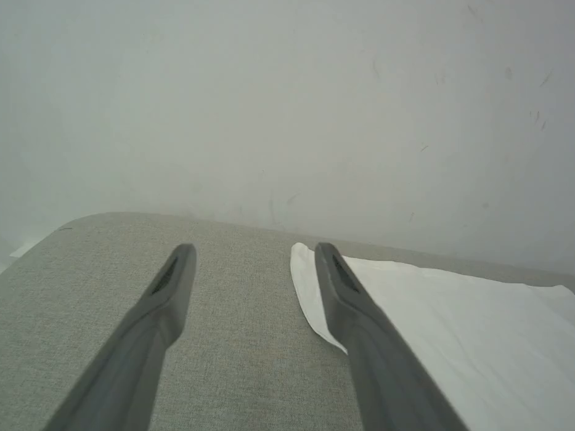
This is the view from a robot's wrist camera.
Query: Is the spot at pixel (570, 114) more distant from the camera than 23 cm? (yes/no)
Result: yes
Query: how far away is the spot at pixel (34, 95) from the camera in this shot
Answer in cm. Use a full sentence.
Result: From the viewpoint of this photo, the spot at pixel (34, 95) is 46.4 cm away.
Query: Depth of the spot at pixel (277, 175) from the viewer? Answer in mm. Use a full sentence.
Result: Along the camera's viewing axis, the spot at pixel (277, 175) is 547 mm out.
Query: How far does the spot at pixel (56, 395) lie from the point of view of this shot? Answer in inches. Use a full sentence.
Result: The range from the camera to the spot at pixel (56, 395) is 7.4 in.
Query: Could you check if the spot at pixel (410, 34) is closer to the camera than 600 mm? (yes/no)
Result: yes
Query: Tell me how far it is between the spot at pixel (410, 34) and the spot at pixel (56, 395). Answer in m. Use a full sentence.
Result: The distance separating the spot at pixel (410, 34) and the spot at pixel (56, 395) is roughly 0.560 m.
